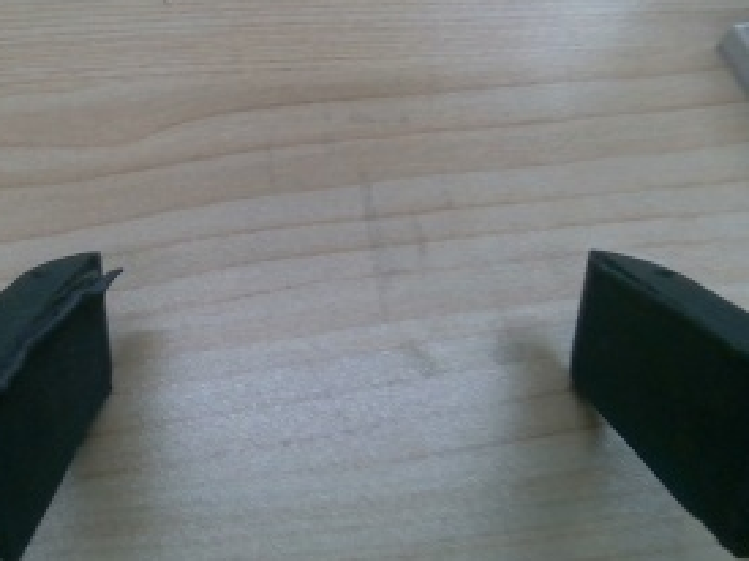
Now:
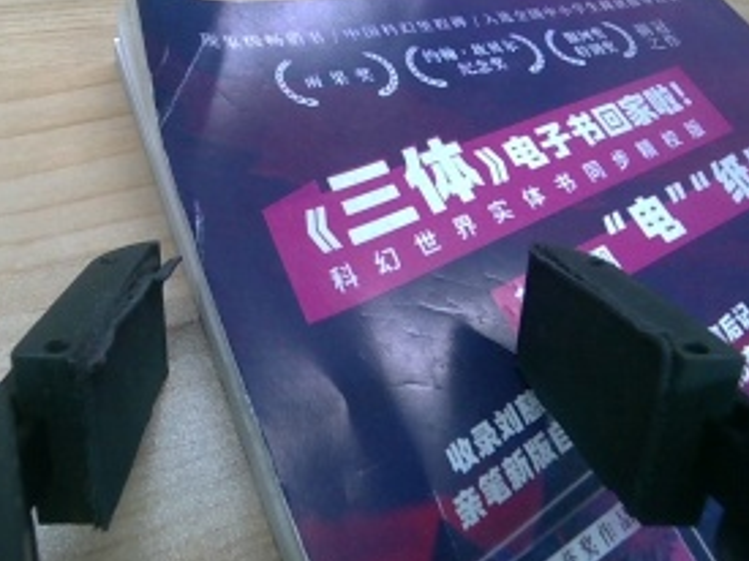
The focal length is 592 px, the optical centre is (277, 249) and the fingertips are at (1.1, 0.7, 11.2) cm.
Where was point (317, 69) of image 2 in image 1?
out of view
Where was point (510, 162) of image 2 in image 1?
out of view
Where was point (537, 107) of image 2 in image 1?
out of view
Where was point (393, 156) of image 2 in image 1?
out of view
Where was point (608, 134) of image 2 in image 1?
out of view
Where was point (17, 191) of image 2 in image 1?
[664, 166]
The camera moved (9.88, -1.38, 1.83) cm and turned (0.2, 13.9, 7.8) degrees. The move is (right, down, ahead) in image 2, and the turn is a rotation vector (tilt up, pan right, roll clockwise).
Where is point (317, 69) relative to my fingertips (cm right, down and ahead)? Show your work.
Match in image 1: out of view, so can't triangulate
Depth by eye: about 11.9 cm
Right of the camera = (x - centre x) * depth / focal length = (317 - 277) * 11.9 / 592 = 0.8 cm
Down from the camera = (y - centre y) * depth / focal length = (69 - 249) * 11.9 / 592 = -3.6 cm
Offset = (right, down, depth) - fingertips = (0.8, -3.6, 11.9) - (1.1, 0.7, 11.2) = (-0.3, -4.3, 0.7) cm
If I closed now, would that point be between the fingertips? no
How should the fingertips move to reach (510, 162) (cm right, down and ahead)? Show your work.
Match in image 1: out of view, so can't triangulate
Depth by eye: about 12.6 cm
Right of the camera = (x - centre x) * depth / focal length = (510 - 277) * 12.6 / 592 = 5.0 cm
Down from the camera = (y - centre y) * depth / focal length = (162 - 249) * 12.6 / 592 = -1.9 cm
Offset = (right, down, depth) - fingertips = (5.0, -1.9, 12.6) - (1.1, 0.7, 11.2) = (3.9, -2.6, 1.4) cm
If I closed now, would that point be between the fingertips? no
